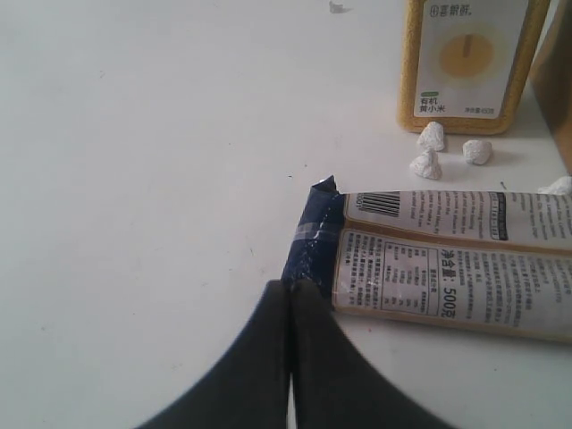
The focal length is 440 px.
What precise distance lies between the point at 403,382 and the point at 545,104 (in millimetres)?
229

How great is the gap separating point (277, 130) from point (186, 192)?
3.57 inches

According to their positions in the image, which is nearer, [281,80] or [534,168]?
[534,168]

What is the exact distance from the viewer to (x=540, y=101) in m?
0.328

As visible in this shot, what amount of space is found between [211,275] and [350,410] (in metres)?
0.206

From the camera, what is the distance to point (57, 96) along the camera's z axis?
0.429 m

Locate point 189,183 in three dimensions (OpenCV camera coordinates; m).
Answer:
(-0.069, -0.008, 0.319)

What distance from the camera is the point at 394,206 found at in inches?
9.12

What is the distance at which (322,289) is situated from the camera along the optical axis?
22.0 cm

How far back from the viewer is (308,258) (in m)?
0.226

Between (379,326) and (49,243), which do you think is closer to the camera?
(379,326)

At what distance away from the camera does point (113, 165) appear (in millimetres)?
344

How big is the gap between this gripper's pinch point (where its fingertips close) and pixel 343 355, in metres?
0.041

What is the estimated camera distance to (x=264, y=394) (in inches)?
2.63

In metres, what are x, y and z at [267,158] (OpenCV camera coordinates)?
(-0.013, -0.027, 0.330)

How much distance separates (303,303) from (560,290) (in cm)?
15.3

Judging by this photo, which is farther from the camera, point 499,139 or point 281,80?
point 281,80

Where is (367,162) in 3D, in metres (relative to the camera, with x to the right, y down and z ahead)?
(0.059, -0.023, 0.315)

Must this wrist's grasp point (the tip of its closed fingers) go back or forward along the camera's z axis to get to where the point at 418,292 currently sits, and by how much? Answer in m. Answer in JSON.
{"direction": "forward", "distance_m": 0.088}

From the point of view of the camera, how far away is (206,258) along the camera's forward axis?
0.269 metres

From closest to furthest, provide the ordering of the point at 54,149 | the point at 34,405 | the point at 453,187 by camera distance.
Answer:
the point at 34,405 < the point at 453,187 < the point at 54,149

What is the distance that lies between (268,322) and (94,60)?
46.7 centimetres

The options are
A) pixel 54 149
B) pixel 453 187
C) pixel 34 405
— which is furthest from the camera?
pixel 54 149

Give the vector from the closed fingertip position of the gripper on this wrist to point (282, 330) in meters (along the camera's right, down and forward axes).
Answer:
(-0.002, -0.005, -0.031)

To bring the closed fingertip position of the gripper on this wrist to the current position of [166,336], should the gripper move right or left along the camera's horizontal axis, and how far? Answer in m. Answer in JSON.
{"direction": "left", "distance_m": 0.065}

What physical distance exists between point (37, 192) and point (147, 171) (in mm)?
81

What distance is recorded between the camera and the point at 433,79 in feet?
0.967
